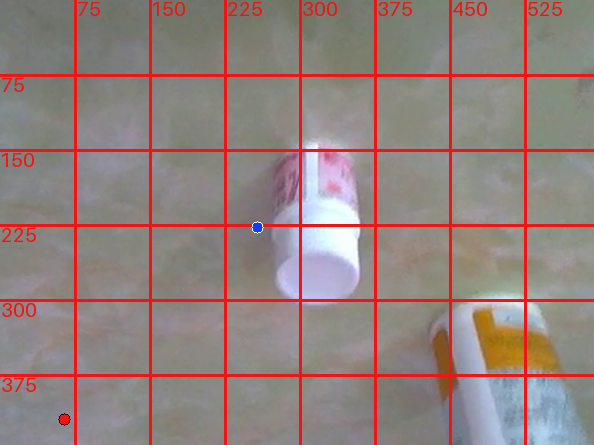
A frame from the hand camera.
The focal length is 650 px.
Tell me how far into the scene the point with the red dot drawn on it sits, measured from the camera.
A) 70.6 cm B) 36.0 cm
B
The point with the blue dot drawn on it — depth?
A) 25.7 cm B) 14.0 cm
A
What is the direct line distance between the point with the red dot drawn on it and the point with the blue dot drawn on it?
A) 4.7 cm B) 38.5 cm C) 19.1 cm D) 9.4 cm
C
